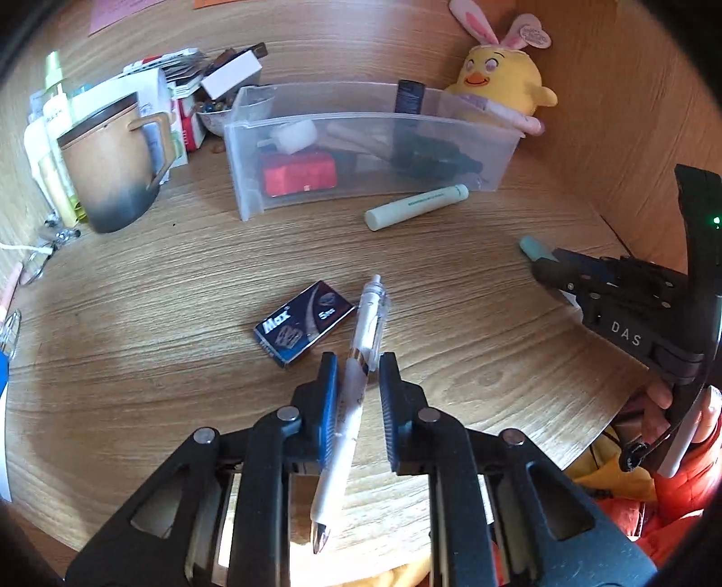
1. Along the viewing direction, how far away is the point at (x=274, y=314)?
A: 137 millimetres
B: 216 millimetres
A
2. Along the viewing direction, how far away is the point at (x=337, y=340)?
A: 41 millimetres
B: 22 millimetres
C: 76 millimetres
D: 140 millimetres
D
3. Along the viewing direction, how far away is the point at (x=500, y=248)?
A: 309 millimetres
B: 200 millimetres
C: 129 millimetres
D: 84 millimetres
B
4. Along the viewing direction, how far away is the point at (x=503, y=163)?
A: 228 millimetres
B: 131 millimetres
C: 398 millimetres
A
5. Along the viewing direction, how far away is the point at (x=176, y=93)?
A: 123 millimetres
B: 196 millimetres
B
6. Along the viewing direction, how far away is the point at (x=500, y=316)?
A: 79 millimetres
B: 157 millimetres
B
